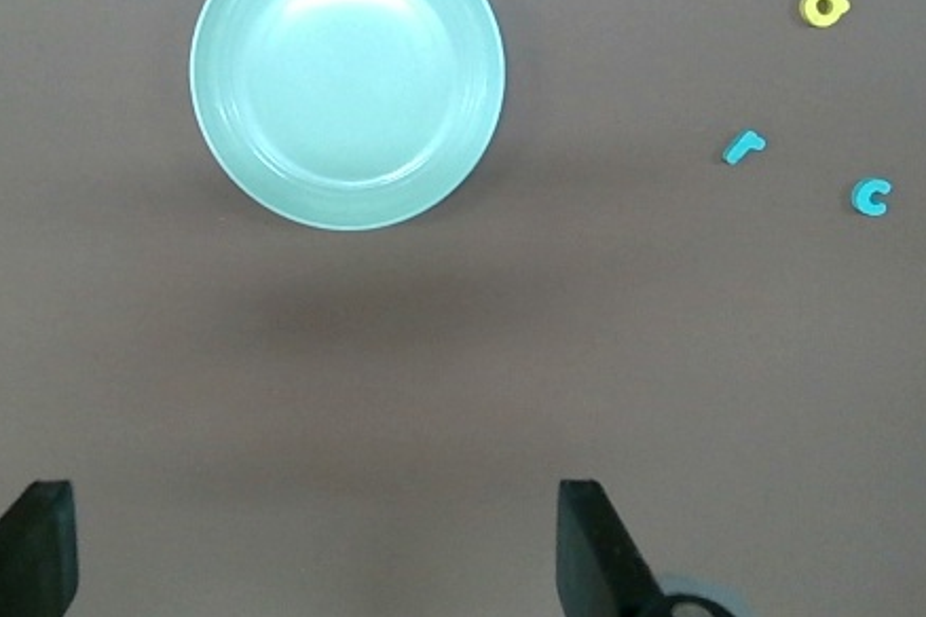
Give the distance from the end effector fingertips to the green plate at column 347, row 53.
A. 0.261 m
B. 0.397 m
B
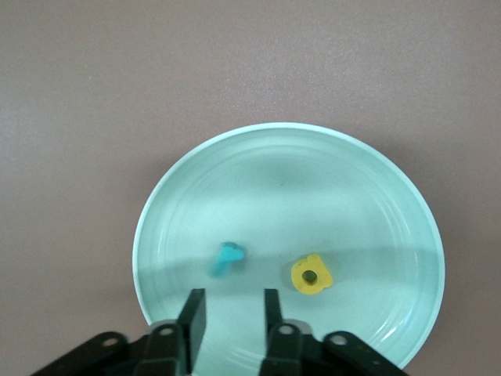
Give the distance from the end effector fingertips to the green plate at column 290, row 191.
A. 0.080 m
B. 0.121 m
A
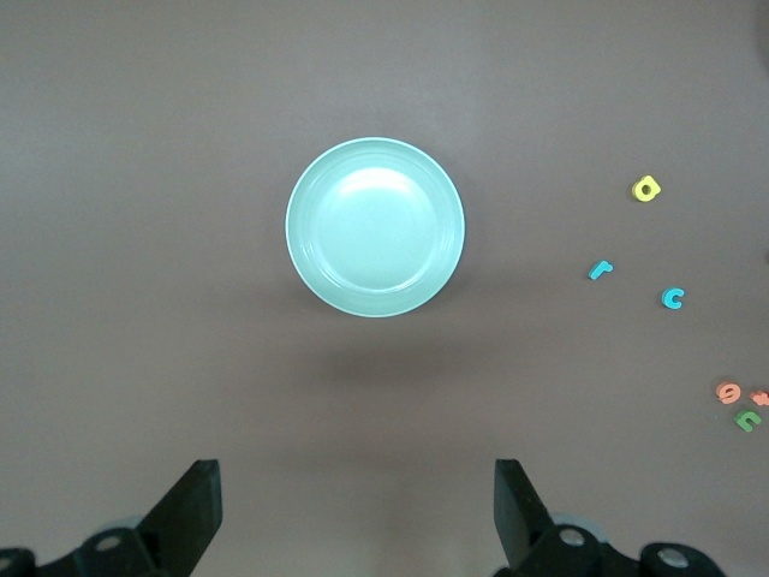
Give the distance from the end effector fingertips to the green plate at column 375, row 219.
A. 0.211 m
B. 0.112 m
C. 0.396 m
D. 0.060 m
C
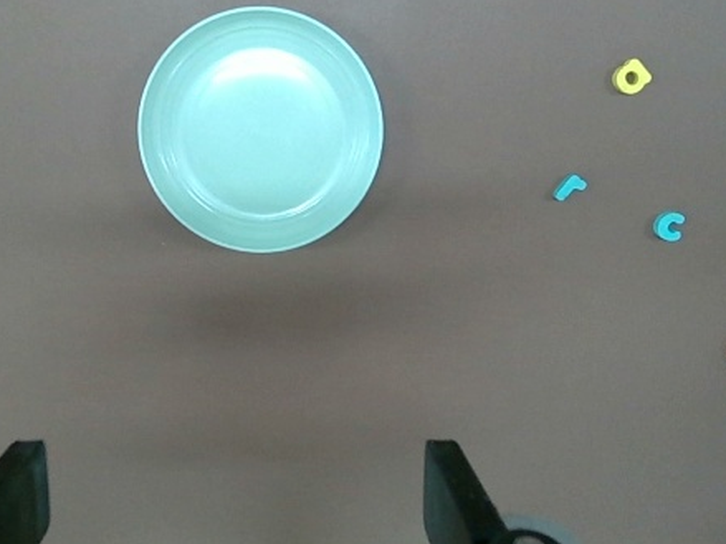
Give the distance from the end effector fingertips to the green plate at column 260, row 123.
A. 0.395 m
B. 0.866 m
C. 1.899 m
A
